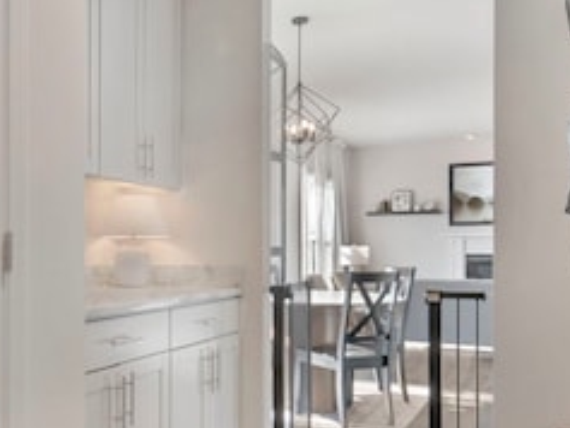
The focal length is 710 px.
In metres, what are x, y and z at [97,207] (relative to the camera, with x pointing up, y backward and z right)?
(0.03, -3.17, -0.87)

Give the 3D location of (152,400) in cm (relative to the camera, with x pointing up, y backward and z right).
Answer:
(-66, -246, -47)

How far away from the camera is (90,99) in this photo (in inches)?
102

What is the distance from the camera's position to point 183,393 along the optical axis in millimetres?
2682

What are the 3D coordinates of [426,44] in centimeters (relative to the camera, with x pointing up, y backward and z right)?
(122, -550, 96)

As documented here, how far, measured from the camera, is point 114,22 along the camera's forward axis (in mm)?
2764

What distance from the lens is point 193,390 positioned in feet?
9.04

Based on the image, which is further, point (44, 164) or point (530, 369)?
point (530, 369)

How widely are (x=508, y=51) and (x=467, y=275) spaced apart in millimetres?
7268

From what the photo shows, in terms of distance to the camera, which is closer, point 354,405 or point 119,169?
point 119,169

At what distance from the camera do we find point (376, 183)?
1055 centimetres

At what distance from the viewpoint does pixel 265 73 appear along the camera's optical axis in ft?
10.8

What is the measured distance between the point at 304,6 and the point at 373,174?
6.20 m

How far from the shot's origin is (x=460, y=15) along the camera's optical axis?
4.87 meters

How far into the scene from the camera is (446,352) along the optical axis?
304 inches

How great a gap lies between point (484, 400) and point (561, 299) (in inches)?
126

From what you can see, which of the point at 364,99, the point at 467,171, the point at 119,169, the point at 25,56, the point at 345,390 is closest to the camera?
the point at 25,56

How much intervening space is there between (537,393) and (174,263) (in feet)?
5.05

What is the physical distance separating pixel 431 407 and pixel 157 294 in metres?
1.30

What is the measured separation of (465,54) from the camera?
584 centimetres

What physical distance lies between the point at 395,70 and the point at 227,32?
10.5 ft

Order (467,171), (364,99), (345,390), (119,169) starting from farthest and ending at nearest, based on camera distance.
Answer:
(467,171) → (364,99) → (345,390) → (119,169)
